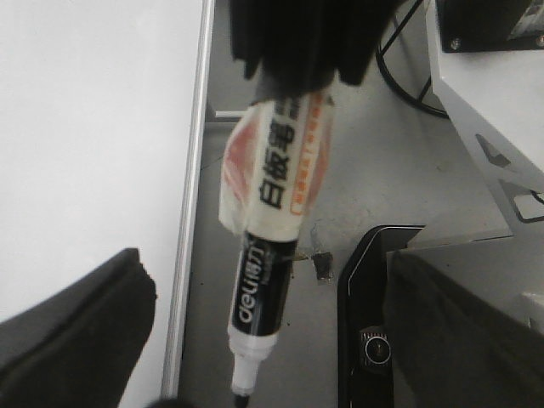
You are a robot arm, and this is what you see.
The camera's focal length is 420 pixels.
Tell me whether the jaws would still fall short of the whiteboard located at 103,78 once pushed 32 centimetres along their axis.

nope

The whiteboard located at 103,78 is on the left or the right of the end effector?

left

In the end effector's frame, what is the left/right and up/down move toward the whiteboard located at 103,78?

12.9 centimetres to the left, 3.5 centimetres up

